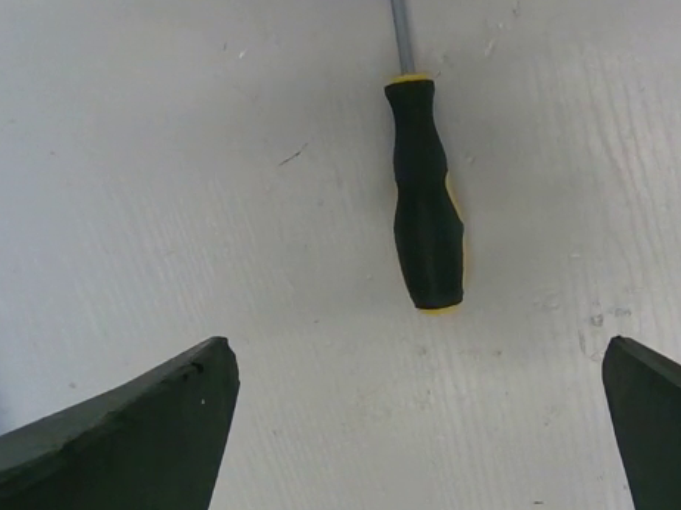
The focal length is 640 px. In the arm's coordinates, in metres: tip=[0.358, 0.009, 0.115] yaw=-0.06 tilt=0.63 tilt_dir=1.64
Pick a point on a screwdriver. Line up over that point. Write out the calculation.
Screwdriver: at (428, 215)
Where the gripper would land: (444, 269)
Error right in the image: about -0.006 m
Error up in the image: about 0.019 m
Image right, in the arm's axes = (cos(yaw), sin(yaw)) = (cos(-0.06), sin(-0.06)) = (0.998, -0.060)
Image up, in the arm's axes = (-sin(yaw), cos(yaw)) = (0.060, 0.998)
Move = error right * image right + error up * image up = -0.006 * (0.998, -0.060) + 0.019 * (0.060, 0.998) = (-0.005, 0.019) m
Goal = tip + move = (0.358, 0.009) + (-0.005, 0.019) = (0.353, 0.028) m
Length of the move = sqrt((-0.005)^2 + 0.019^2) = 0.01965 m
Lined up before moving (within 0.02 m)? 0.01965 < 0.02, so yes
